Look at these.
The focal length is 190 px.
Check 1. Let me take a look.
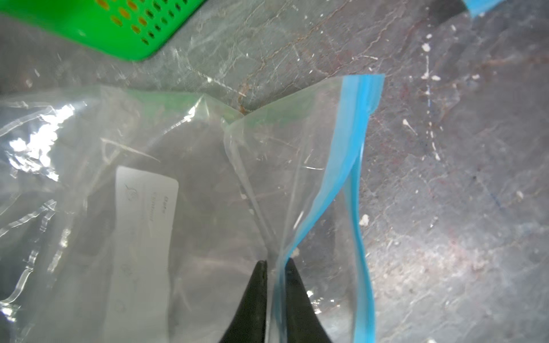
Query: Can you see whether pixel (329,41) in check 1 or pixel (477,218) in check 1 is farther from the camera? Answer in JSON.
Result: {"estimate": "pixel (329,41) in check 1"}
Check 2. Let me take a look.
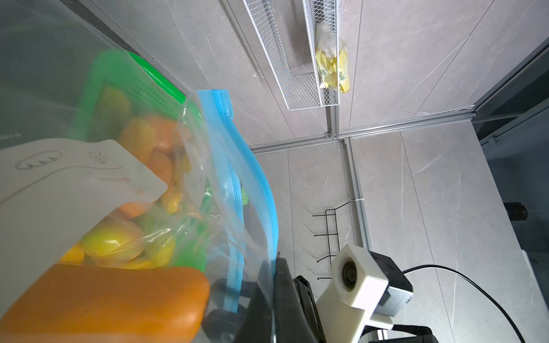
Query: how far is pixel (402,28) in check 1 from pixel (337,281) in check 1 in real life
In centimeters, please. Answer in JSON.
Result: {"estimate_cm": 16.6}
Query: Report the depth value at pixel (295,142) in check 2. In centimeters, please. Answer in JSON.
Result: {"estimate_cm": 96.1}
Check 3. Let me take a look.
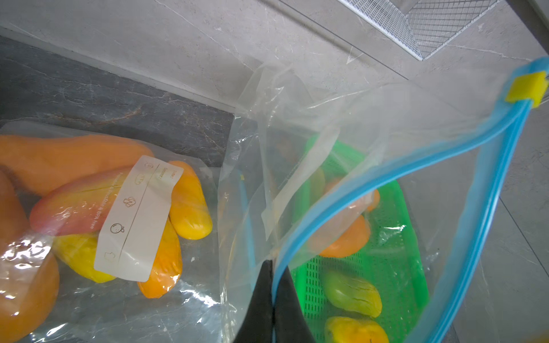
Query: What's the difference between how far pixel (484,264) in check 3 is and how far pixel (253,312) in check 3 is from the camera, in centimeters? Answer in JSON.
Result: {"estimate_cm": 43.5}
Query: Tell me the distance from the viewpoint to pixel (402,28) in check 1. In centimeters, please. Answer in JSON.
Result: {"estimate_cm": 13.1}
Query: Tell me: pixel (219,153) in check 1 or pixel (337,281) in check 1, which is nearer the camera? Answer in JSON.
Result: {"estimate": "pixel (337,281) in check 1"}
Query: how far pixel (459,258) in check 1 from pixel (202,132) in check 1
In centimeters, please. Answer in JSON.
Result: {"estimate_cm": 18.7}
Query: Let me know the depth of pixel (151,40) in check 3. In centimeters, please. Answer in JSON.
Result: {"estimate_cm": 35.9}
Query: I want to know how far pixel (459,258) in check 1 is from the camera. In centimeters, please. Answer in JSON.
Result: {"estimate_cm": 11.3}
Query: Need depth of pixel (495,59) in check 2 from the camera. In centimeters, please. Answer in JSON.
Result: {"estimate_cm": 54.0}
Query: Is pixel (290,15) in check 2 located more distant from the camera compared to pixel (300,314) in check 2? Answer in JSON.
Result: {"estimate": true}
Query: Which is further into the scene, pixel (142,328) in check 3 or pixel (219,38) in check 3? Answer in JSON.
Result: {"estimate": "pixel (219,38) in check 3"}
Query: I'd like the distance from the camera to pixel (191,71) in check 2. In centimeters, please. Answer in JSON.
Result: {"estimate_cm": 52.8}
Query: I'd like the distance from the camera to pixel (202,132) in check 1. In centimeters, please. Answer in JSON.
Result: {"estimate_cm": 15.3}
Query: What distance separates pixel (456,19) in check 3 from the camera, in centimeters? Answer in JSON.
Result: {"estimate_cm": 24.2}
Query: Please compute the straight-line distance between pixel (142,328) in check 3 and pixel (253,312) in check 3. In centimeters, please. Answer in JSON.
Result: {"estimate_cm": 26.6}
